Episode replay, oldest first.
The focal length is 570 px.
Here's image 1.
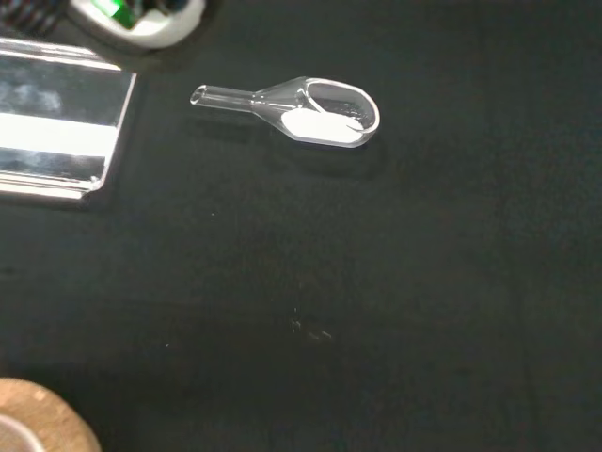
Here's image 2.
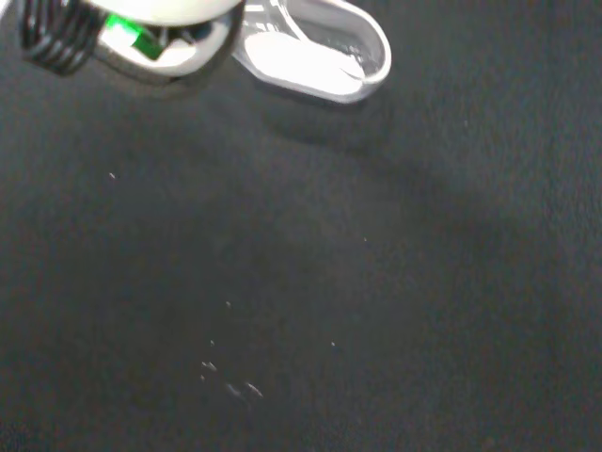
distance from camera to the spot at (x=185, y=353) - 18 centimeters
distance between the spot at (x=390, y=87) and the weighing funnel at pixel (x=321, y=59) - 3 centimeters
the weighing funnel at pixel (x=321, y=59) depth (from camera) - 22 centimeters
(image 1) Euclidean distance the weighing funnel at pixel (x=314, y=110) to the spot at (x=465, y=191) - 10 centimeters
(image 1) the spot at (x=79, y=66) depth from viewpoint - 34 centimeters
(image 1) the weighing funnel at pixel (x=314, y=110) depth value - 32 centimeters
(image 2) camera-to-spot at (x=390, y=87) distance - 23 centimeters
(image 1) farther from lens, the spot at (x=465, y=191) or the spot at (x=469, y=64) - the spot at (x=469, y=64)
